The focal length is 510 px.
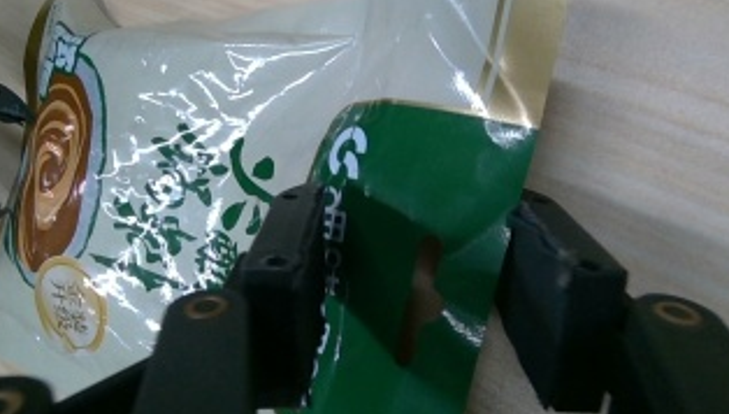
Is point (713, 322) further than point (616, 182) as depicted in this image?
No

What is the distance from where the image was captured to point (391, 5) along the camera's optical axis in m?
0.116

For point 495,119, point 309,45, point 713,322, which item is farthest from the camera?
point 309,45

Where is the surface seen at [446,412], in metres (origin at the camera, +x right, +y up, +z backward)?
(0.015, -0.037, -0.093)

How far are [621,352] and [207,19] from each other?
144 mm

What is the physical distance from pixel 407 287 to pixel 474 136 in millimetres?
32

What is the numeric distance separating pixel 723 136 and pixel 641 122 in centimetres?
1.5

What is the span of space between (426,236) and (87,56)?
0.372 feet

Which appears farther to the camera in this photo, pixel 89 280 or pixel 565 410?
pixel 89 280

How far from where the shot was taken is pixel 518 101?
0.307ft

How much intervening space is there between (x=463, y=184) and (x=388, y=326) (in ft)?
0.101

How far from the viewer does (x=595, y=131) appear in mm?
108

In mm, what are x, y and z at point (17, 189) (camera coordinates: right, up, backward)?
(-109, 6, -156)

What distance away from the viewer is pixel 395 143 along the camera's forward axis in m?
0.102

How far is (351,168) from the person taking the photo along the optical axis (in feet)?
0.306

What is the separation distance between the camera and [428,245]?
9.7 cm

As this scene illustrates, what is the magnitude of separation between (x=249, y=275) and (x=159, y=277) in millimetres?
80

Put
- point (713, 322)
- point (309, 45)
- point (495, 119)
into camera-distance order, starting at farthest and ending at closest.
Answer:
point (309, 45)
point (495, 119)
point (713, 322)

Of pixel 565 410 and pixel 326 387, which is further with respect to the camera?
pixel 326 387

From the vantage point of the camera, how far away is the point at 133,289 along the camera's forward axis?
0.140 meters

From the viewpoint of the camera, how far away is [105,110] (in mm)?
139

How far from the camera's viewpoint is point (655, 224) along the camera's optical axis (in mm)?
102

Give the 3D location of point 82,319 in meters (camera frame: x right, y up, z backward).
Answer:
(-0.081, -0.032, -0.145)
